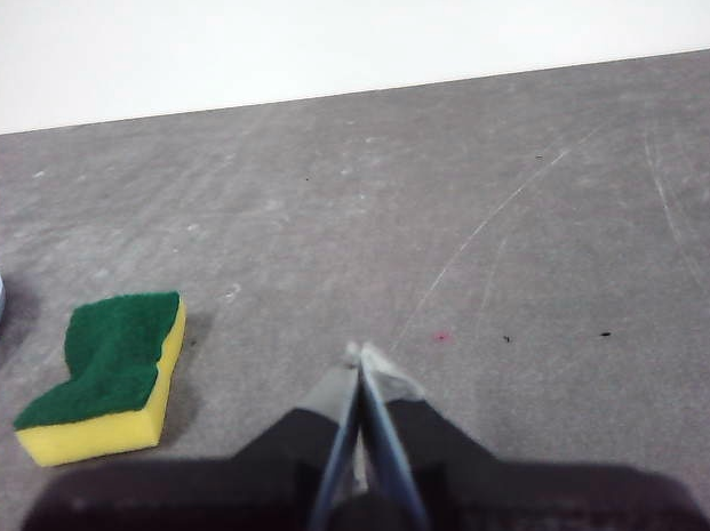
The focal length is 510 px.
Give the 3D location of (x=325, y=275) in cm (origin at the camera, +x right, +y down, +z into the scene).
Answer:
(-2.2, 0.8, 37.5)

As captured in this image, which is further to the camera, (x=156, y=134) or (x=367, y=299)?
(x=156, y=134)

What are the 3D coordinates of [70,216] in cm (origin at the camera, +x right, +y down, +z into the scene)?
(-29.2, -5.1, 53.5)

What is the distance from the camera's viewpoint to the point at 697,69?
2.008 feet

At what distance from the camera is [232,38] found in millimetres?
731

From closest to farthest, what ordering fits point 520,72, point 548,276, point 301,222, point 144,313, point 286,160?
1. point 144,313
2. point 548,276
3. point 301,222
4. point 286,160
5. point 520,72

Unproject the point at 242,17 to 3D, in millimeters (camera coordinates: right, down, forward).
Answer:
(-154, -342, 713)

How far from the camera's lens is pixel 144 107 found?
805mm

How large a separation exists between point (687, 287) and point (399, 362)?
17.9 centimetres

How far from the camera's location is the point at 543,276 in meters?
0.336

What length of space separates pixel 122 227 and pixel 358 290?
0.266 m

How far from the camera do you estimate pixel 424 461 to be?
0.078 metres

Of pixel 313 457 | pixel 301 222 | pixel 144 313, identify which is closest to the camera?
pixel 313 457

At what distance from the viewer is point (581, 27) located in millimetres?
669

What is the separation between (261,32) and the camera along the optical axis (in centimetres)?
72.1

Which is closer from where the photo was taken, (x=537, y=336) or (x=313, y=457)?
(x=313, y=457)

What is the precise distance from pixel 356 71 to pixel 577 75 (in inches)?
11.66

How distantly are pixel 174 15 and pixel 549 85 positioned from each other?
1.693ft

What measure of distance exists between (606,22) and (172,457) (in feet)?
2.325

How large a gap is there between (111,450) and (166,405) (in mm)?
33

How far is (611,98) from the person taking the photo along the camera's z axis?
0.574 metres

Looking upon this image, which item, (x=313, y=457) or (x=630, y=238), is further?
(x=630, y=238)

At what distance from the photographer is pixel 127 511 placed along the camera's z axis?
0.053 m
